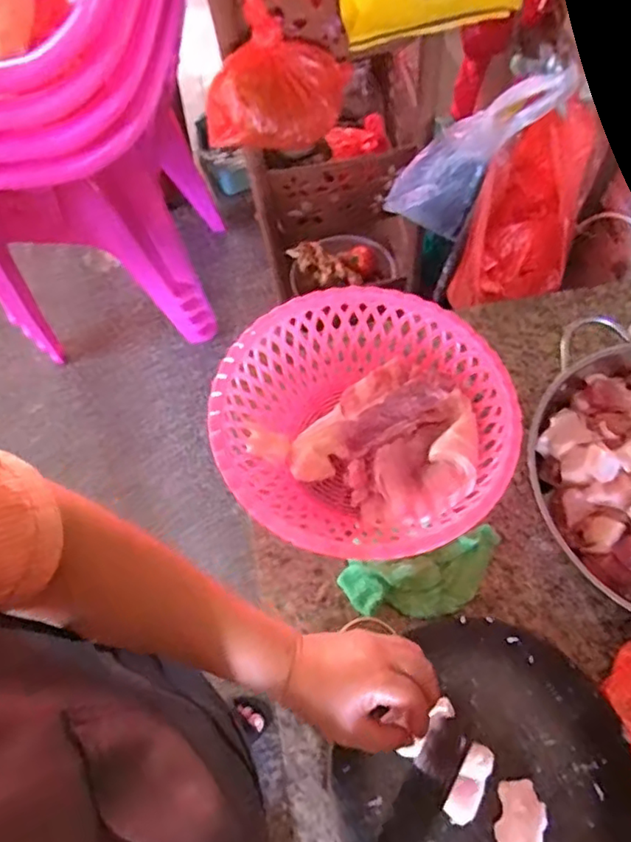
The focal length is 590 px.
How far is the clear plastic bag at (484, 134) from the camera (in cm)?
81.6
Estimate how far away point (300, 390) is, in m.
0.585
